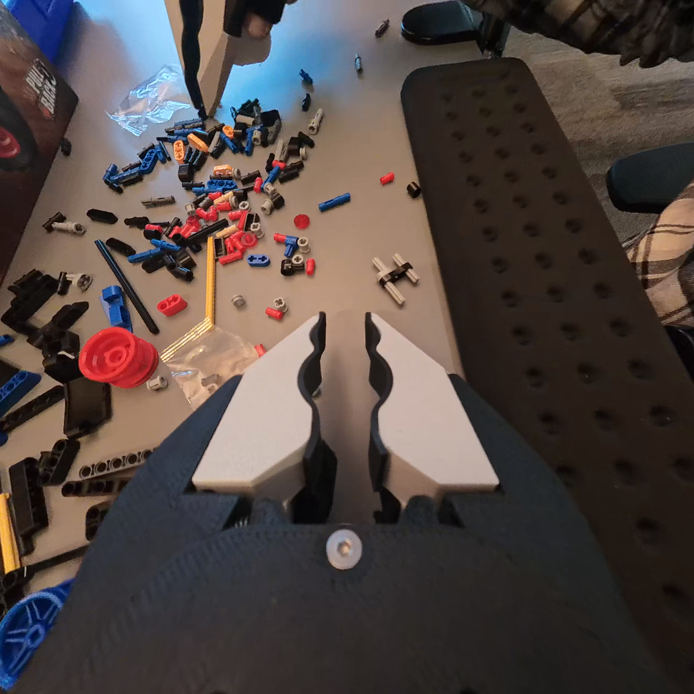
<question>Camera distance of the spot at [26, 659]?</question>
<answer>11.7 centimeters</answer>
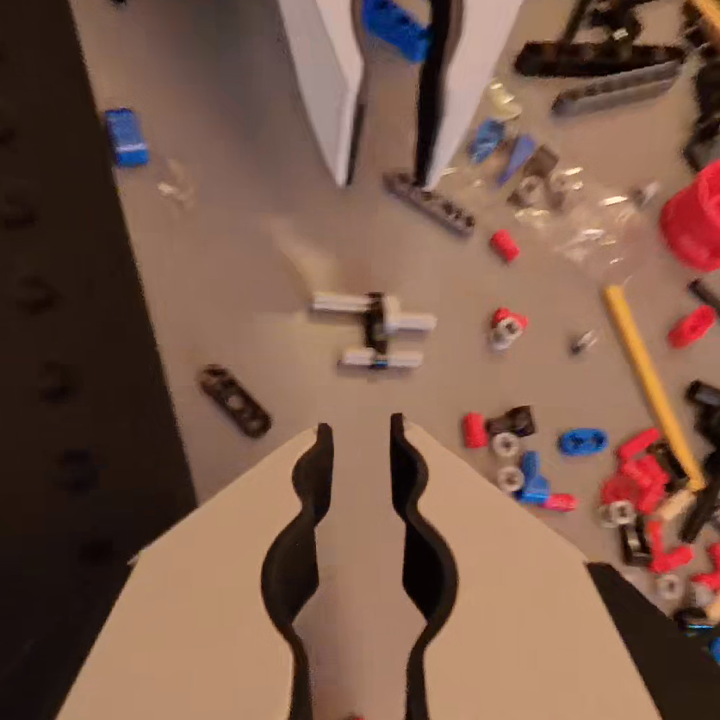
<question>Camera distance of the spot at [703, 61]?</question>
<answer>29.9 centimeters</answer>
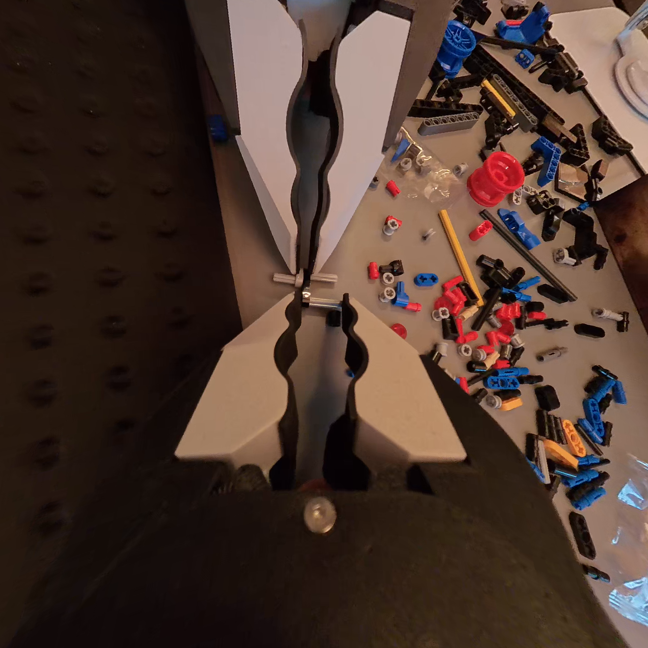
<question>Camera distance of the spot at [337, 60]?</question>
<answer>10.0 centimeters</answer>
